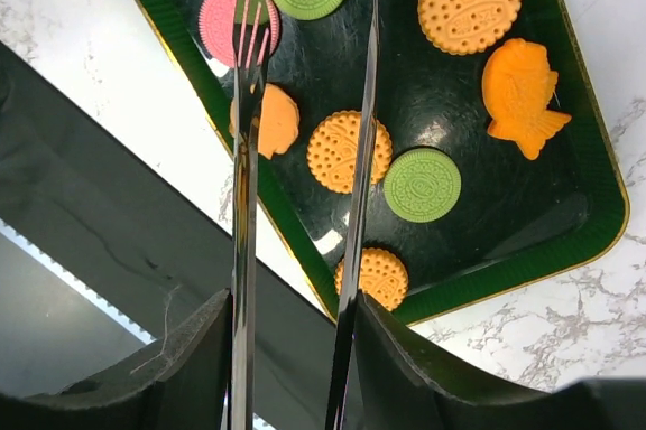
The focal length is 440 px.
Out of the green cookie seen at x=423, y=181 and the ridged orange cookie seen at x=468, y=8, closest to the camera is the ridged orange cookie.
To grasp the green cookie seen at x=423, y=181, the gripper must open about 4 centimeters.
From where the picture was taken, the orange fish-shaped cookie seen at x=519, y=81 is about 22 centimeters away.
